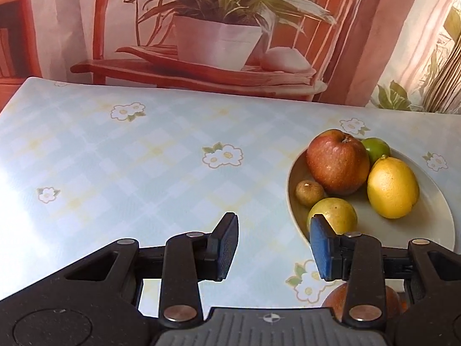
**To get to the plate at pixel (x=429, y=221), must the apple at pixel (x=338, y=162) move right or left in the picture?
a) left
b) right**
b

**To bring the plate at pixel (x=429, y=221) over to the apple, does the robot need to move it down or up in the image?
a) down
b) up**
b

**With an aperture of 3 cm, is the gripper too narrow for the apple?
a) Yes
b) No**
a

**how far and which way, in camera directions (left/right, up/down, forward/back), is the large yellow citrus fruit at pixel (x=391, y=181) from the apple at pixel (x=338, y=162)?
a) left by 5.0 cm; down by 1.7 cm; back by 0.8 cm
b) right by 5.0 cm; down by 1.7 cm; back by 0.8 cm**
b

